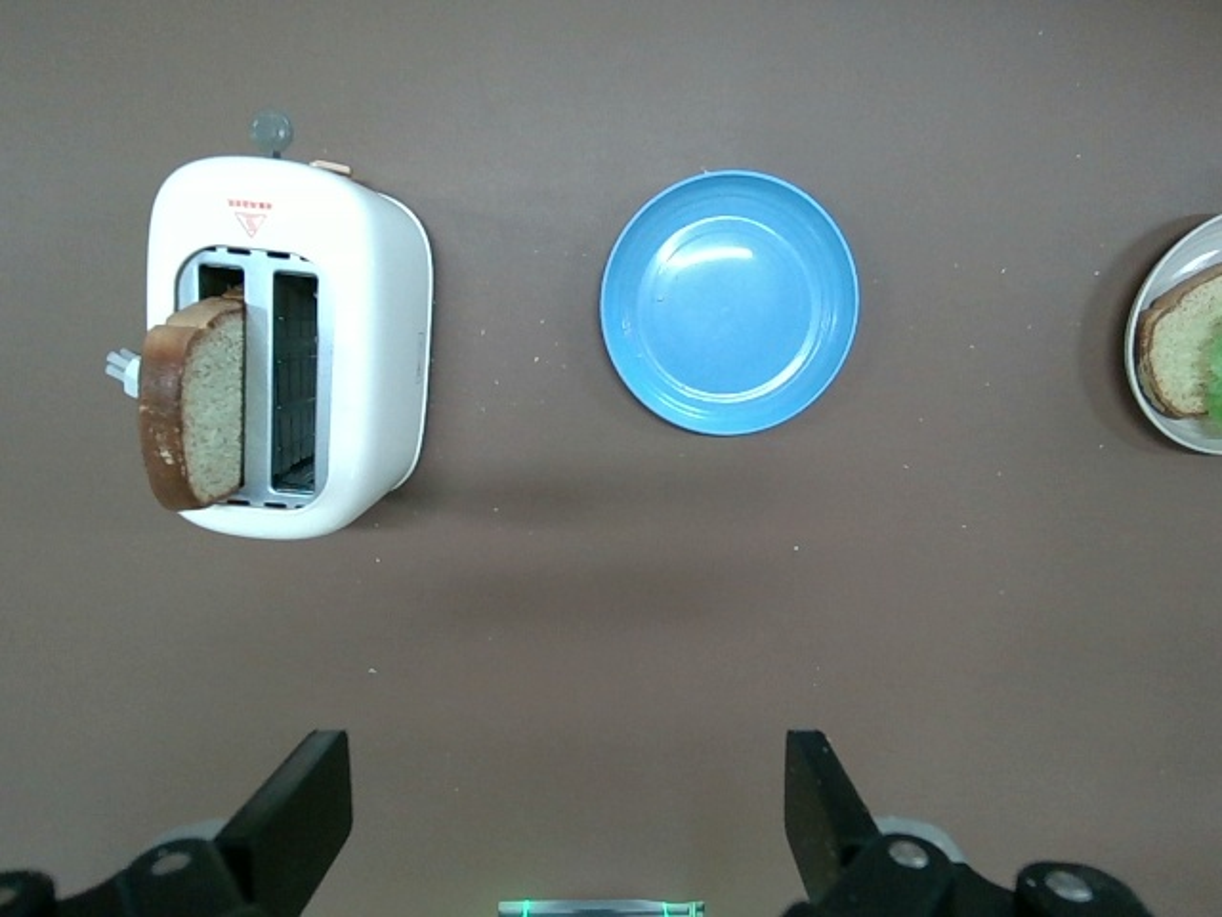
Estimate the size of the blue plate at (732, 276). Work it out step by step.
Physical size: about 19.8 cm
Opposite edges: (730, 172), (730, 434)
Size in the image = 434 - 172 = 262 px
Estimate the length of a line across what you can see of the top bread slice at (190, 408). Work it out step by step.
Physical size: about 10.5 cm
Opposite edges: (190, 306), (190, 509)
Size in the image = 509 - 306 = 203 px
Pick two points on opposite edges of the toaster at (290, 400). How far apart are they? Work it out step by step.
Physical size: about 21.7 cm
Opposite edges: (290, 161), (290, 537)
Size in the image = 537 - 161 = 376 px
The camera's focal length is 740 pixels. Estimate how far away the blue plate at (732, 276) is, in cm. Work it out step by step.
Depth = focal length * physical size / size in the image = 740 * 19.8 / 262 = 55.9 cm
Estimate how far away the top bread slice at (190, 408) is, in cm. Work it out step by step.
Depth = focal length * physical size / size in the image = 740 * 10.5 / 203 = 38.3 cm
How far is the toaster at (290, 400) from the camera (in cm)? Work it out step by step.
Depth = focal length * physical size / size in the image = 740 * 21.7 / 376 = 42.7 cm
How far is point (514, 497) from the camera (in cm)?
61.6
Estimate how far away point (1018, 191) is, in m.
0.58
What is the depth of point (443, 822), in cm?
67.8
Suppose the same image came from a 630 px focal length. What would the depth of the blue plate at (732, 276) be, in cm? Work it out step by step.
Depth = focal length * physical size / size in the image = 630 * 19.8 / 262 = 47.6 cm
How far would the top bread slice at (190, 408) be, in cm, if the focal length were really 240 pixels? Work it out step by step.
Depth = focal length * physical size / size in the image = 240 * 10.5 / 203 = 12.4 cm
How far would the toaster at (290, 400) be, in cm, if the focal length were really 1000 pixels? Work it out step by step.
Depth = focal length * physical size / size in the image = 1000 * 21.7 / 376 = 57.7 cm
